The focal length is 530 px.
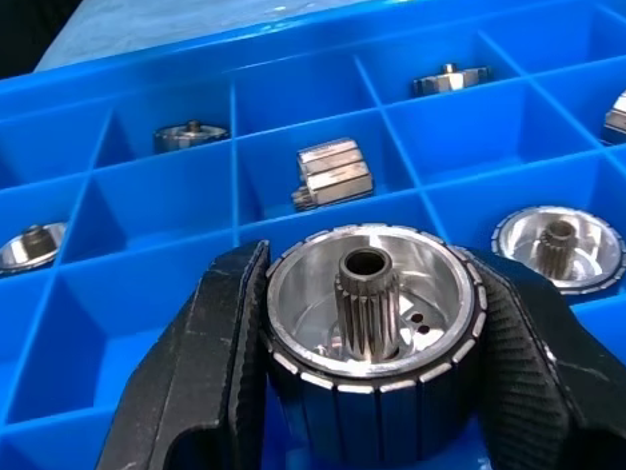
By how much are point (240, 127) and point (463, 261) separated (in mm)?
147

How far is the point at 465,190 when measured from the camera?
152mm

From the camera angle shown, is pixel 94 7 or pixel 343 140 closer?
pixel 343 140

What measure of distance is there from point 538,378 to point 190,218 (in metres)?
0.147

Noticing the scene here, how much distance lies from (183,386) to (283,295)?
0.025 meters

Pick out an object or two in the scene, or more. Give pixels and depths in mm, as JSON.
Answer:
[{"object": "roller", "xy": [366, 343], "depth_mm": 77}]

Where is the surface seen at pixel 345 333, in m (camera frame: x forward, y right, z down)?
(0.079, 0.005, 0.014)

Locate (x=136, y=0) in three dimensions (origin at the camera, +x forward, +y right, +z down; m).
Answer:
(0.472, -0.164, -0.218)

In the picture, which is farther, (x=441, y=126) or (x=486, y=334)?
(x=441, y=126)

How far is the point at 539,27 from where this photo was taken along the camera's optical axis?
0.699 ft

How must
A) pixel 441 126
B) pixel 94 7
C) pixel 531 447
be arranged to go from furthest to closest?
1. pixel 94 7
2. pixel 441 126
3. pixel 531 447

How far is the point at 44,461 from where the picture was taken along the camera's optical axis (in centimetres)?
11.6

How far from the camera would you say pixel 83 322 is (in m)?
0.152

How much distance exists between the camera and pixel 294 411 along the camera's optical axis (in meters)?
0.081

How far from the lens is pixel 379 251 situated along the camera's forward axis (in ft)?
0.264

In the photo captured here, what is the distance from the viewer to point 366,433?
7.6cm

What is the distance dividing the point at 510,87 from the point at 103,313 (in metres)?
0.153

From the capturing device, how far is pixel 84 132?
216mm
